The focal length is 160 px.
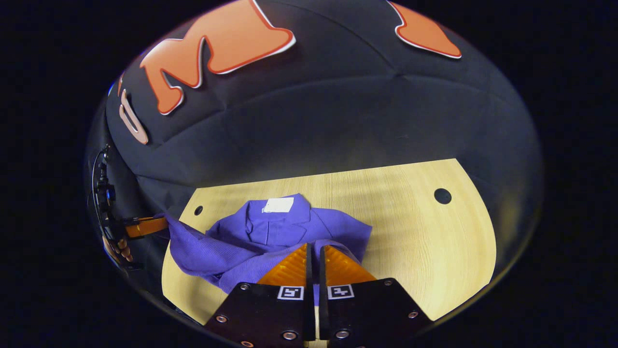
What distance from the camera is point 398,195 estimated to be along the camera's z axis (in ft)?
1.097

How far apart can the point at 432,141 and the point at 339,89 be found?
270 mm

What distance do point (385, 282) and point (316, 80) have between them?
0.276 m

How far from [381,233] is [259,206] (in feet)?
1.073

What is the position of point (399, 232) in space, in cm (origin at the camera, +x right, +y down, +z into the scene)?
(18.5, 12.9, 26.8)

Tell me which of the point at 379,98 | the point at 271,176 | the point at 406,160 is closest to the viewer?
the point at 379,98

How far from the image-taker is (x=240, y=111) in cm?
24.9

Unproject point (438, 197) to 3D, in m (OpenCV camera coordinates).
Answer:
(0.320, 0.055, 0.287)

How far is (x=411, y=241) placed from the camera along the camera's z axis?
0.243 meters

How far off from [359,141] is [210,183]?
563 millimetres

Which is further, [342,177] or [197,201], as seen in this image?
[197,201]

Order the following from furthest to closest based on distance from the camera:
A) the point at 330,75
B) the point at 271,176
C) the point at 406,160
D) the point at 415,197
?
1. the point at 271,176
2. the point at 406,160
3. the point at 415,197
4. the point at 330,75

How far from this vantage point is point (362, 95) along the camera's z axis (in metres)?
0.214

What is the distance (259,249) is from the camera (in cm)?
31.3

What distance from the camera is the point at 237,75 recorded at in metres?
0.177

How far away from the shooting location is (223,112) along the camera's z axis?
0.248 meters

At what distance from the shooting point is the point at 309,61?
6.47 inches

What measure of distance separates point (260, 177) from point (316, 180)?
177mm

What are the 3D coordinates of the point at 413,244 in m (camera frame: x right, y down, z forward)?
(0.209, 0.153, 0.236)

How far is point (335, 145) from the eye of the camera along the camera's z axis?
0.333 metres

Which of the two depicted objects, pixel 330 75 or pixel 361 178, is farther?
pixel 361 178

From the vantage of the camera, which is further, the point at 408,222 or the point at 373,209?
the point at 373,209

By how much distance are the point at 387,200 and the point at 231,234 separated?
1.382 ft
